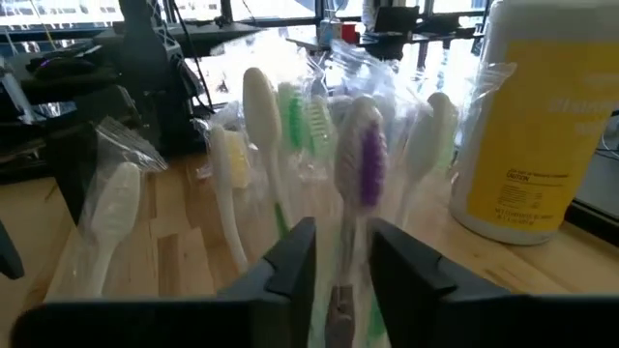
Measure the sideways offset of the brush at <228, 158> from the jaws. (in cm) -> left: 5
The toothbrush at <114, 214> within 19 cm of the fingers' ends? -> Yes.
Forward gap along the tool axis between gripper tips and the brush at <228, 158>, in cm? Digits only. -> 5
